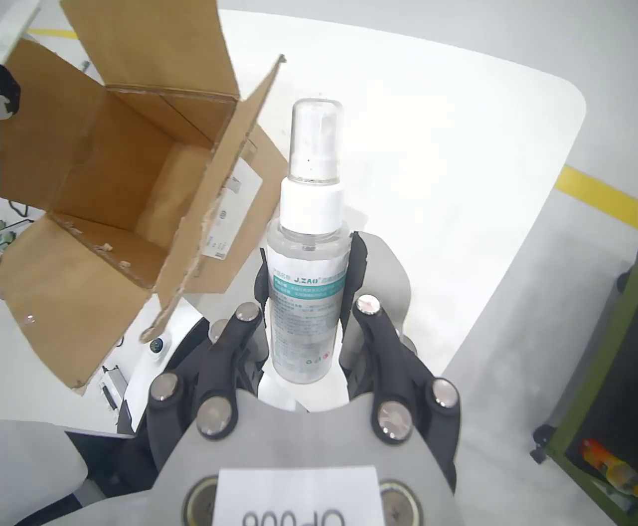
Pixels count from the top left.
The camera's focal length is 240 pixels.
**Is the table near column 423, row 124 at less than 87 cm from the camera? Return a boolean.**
true

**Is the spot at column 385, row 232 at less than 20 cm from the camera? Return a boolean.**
false

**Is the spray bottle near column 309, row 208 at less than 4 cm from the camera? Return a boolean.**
false

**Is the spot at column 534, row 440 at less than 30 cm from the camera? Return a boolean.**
false

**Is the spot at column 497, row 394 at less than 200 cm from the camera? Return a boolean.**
true

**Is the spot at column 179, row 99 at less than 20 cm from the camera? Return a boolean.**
false

